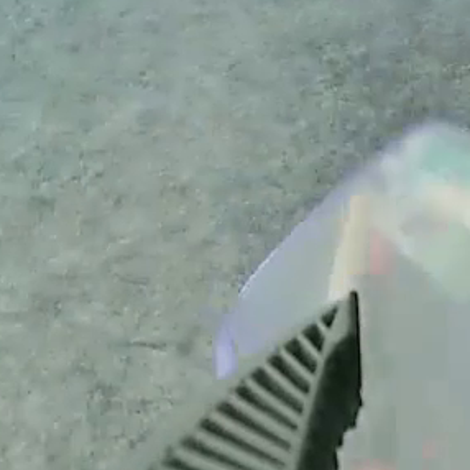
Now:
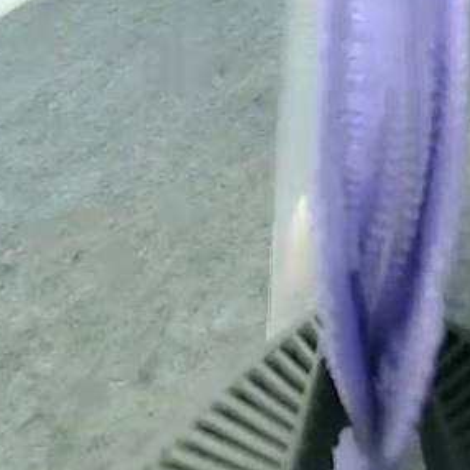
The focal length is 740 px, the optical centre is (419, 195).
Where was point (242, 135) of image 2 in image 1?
[292, 85]
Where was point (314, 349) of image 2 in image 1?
on the gripper
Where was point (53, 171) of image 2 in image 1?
[91, 92]
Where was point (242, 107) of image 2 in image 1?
[293, 50]
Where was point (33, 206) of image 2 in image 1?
[71, 131]
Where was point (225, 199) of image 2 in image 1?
[271, 160]
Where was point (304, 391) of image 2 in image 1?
on the gripper
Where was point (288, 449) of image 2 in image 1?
on the gripper
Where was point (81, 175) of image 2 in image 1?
[121, 102]
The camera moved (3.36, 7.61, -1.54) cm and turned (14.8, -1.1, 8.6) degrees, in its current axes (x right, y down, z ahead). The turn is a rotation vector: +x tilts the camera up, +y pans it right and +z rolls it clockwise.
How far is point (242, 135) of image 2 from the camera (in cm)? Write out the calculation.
Same point in image 1: (292, 85)
Lens distortion: small
Corrected for the turn = (292, 85) rotated by (-14.8, 1.1, -8.6) degrees = (306, 296)
Disparity in y = 296 − 135 = 161 px
Pixels from centre = 296 − 195 = 101 px
Depth = (focal length × move down − pixels from centre × move ahead) ÷ disparity = (740 × 7.61 − 101 × (-1.54)) ÷ 161 = (5631.4 − (-155.54)) ÷ 161 = 5786.94 ÷ 161 = 35.9 cm
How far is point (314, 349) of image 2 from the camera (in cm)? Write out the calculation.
Same point in image 1: it moves with the camera, so can't triangulate
Estimated depth ≈ 11.1 cm
